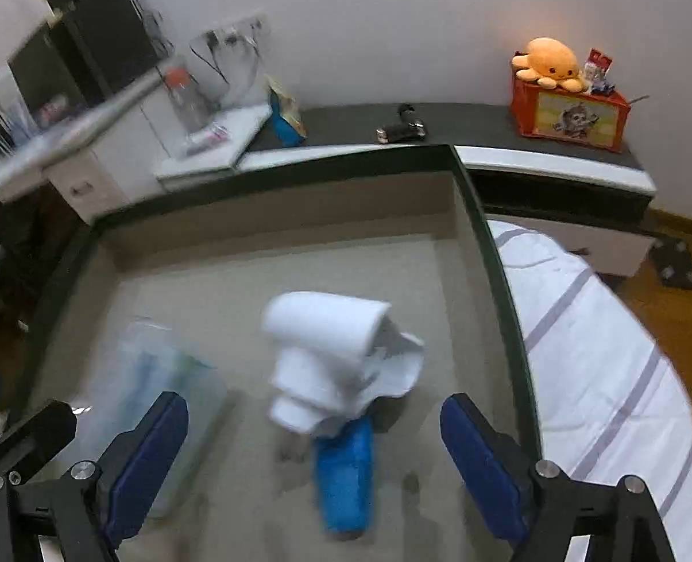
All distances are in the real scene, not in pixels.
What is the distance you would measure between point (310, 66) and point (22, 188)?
3.717ft

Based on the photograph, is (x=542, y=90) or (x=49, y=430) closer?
(x=49, y=430)

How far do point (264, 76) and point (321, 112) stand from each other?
243 mm

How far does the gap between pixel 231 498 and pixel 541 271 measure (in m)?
0.211

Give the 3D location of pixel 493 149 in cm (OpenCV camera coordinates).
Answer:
(38.0, -33.6, 80.3)

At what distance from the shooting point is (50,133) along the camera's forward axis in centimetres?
95.5

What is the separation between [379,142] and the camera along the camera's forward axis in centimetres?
87.2

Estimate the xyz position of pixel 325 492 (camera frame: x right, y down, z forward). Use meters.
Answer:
(-0.007, 0.086, 0.126)

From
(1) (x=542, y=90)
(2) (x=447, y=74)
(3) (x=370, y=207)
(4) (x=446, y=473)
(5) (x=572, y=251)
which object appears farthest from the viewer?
(2) (x=447, y=74)

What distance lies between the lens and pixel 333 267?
22.1cm

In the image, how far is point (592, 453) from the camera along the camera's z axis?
122 millimetres

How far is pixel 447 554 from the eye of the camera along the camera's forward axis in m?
0.111

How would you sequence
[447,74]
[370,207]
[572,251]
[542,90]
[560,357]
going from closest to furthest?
[560,357] < [370,207] < [542,90] < [572,251] < [447,74]

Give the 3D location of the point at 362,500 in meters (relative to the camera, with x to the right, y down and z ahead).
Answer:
(0.008, 0.087, 0.121)

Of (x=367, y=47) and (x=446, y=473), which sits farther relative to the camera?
(x=367, y=47)

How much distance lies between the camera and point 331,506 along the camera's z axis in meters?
0.121

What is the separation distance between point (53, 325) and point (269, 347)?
164mm

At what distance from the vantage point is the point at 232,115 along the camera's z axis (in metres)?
1.125

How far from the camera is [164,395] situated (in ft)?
0.315

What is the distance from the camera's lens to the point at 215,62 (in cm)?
100.9

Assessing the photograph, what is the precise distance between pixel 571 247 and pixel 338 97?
86.1 centimetres

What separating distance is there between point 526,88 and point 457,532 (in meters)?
0.952

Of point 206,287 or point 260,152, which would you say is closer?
point 206,287
